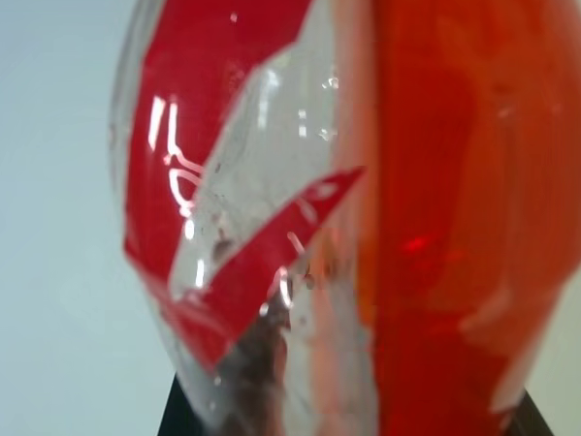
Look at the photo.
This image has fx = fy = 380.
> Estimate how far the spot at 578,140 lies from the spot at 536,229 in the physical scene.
64 millimeters
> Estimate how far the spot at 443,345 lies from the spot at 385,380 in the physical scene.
21 millimeters
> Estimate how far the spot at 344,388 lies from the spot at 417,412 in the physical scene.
12 millimeters
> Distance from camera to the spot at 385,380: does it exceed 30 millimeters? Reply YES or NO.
YES
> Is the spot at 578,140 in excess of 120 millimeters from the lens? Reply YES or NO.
YES
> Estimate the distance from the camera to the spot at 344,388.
64 millimeters
